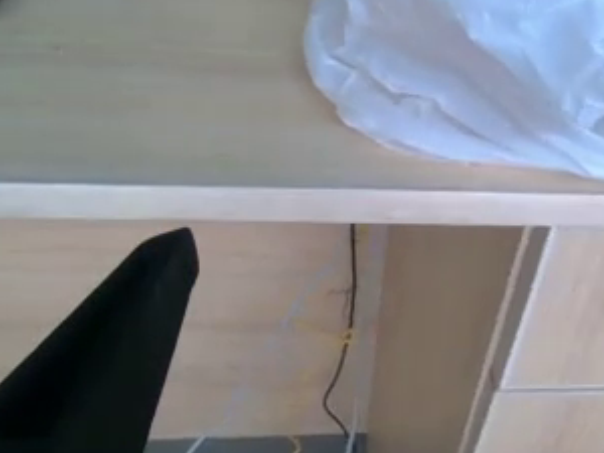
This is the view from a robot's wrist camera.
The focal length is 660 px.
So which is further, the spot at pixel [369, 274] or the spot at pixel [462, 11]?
The spot at pixel [369, 274].
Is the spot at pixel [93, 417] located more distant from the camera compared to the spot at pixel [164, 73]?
No.
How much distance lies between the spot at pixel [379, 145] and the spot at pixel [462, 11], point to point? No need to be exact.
9 cm.
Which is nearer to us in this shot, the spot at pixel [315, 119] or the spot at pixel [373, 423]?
The spot at pixel [315, 119].
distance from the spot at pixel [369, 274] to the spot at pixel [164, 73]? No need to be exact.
59 cm.
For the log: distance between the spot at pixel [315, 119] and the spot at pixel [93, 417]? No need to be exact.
26 cm.
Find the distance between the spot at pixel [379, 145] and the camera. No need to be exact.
32 cm.
